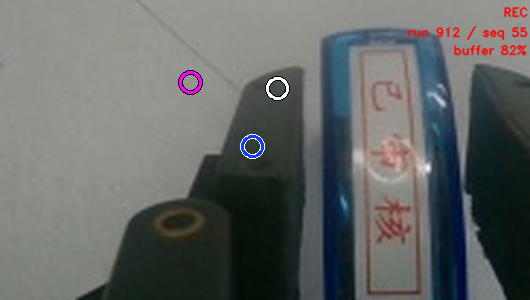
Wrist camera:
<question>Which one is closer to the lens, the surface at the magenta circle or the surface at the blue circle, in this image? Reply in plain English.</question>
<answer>The surface at the blue circle, by the look of it.</answer>
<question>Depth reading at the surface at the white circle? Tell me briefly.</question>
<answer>Around 9.9 cm.</answer>
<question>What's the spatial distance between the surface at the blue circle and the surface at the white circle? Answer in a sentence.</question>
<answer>It's about 2.0 cm.</answer>
